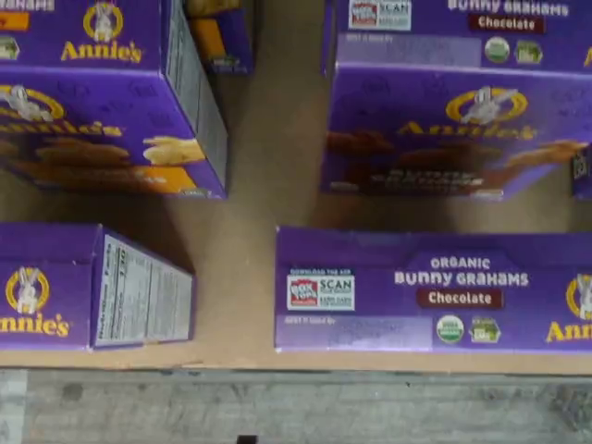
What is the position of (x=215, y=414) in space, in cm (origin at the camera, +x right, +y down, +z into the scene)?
(-7.2, 14.9, 45.6)

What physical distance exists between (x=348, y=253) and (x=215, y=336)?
219 millimetres

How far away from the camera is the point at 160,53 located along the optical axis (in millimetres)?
224

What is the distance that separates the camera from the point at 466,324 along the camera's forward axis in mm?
202

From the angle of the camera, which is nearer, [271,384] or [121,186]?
[121,186]

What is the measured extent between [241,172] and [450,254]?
0.24 metres

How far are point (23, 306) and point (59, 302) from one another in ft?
0.04

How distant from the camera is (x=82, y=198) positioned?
0.41 meters

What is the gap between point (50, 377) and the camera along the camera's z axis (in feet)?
1.51

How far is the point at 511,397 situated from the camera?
460 mm

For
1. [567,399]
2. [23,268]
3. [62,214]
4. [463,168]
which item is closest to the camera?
[23,268]

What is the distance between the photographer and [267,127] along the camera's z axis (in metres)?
0.42

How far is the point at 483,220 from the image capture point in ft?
1.36

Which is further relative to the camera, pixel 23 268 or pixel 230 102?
pixel 230 102

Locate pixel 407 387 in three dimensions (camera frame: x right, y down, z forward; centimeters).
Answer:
(8.5, 12.8, 46.1)

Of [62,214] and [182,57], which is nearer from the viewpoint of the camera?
[182,57]

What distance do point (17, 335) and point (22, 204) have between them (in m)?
0.24

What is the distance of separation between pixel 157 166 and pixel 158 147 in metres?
0.03

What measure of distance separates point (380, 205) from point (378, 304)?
219mm

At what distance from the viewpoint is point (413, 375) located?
462 mm

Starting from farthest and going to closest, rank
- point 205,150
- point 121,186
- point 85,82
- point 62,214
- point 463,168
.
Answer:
1. point 62,214
2. point 121,186
3. point 463,168
4. point 205,150
5. point 85,82

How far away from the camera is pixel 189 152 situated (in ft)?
1.01

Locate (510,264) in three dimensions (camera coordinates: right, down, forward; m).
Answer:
(0.075, 0.012, 0.205)
